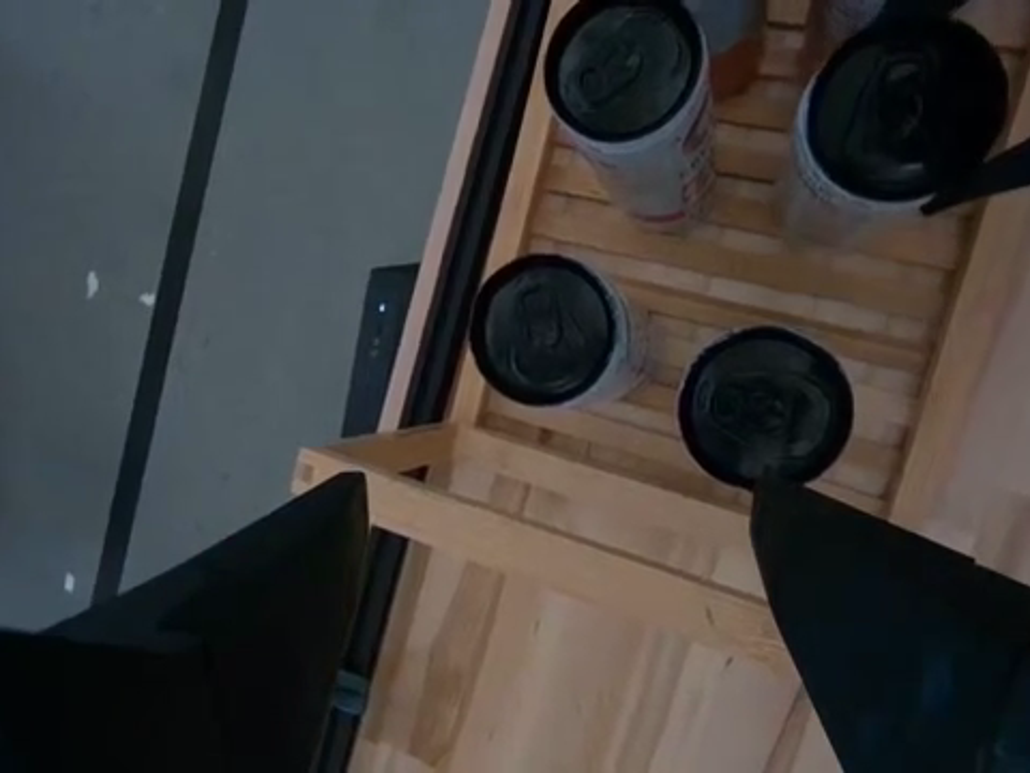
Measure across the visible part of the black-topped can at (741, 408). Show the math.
Actual size ≈ 5.4 cm
Edge pixels: (678, 416), (851, 396)
Size in the image = √((851 − 678)² + (416 − 396)²) = 174 px
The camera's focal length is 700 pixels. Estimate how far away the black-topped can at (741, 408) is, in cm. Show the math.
Depth = focal length × actual size / size in the image = 700 × 5.4 / 174 = 21.7 cm
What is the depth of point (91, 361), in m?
1.550
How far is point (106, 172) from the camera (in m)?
1.544
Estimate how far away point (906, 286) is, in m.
0.350
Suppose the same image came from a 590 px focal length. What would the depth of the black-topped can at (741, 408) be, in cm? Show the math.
Depth = focal length × actual size / size in the image = 590 × 5.4 / 174 = 18.3 cm
